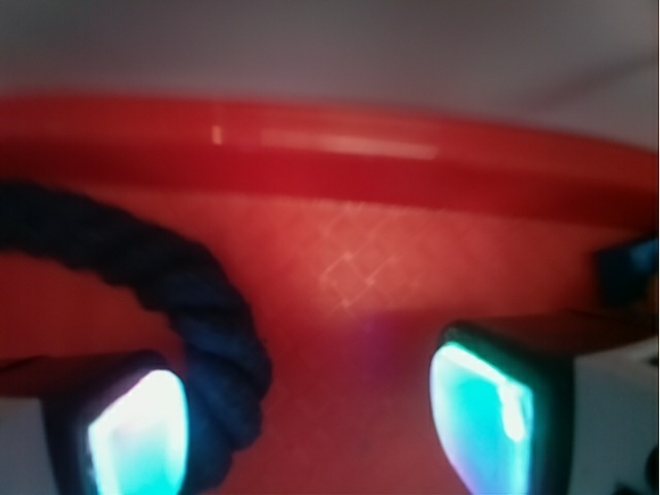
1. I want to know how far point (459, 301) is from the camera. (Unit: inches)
3.6 inches.
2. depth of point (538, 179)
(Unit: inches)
3.2 inches.
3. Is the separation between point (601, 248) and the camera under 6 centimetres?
No.
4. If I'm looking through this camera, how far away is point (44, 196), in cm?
7.9 centimetres.
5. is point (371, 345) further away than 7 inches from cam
No.
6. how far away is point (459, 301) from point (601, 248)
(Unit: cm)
4.9 centimetres.
